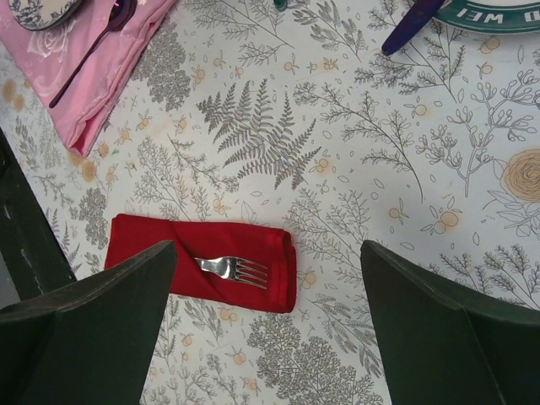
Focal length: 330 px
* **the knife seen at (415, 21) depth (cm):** 25
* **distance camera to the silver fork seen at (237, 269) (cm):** 33
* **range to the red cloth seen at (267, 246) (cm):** 31
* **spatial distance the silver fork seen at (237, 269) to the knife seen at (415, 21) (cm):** 26
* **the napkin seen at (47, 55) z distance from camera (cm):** 49
